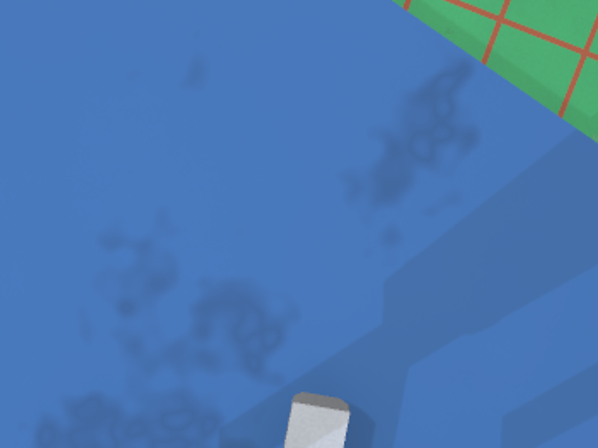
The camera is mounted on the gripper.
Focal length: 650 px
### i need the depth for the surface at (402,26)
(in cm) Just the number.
16.1

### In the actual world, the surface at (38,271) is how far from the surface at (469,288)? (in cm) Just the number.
11.1

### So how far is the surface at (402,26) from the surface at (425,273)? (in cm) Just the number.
6.3

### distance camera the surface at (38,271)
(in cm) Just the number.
16.9

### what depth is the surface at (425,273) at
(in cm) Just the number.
16.8

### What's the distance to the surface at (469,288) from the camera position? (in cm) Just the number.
16.8

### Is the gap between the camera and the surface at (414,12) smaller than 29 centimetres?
yes

